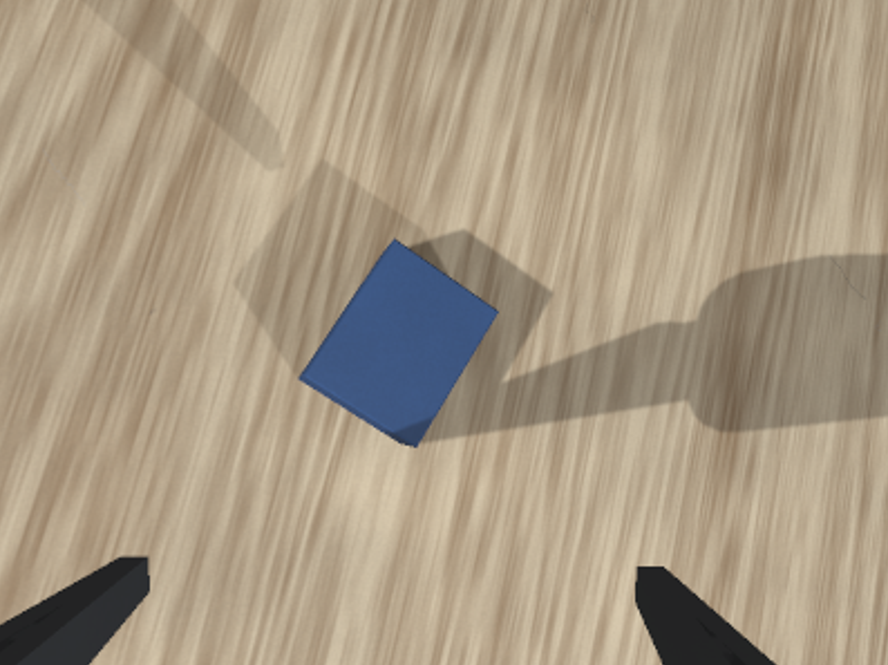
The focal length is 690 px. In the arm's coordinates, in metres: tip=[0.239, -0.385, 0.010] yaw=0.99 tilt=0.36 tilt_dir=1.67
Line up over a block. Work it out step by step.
Block: at (399, 345)
Spot straight below the gripper: (345, 520)
Offset right in the image ≈ 0.008 m
Offset up in the image ≈ 0.039 m
Image right, in the arm's axes = (cos(yaw), sin(yaw)) = (cos(0.99), sin(0.99)) = (0.549, 0.836)
Image up, in the arm's axes = (-sin(yaw), cos(yaw)) = (-0.836, 0.549)
Move = offset right × image right + offset up × image up = 0.008 × (0.549, 0.836) + 0.039 × (-0.836, 0.549) = (-0.028, 0.028) m
Target = tip + move = (0.239, -0.385) + (-0.028, 0.028) = (0.211, -0.357) m
Length of the move = √((-0.028)² + 0.028²) = 0.040 m
Lined up to begin with (within 0.02 m)? 0.040 ≥ 0.02, so no
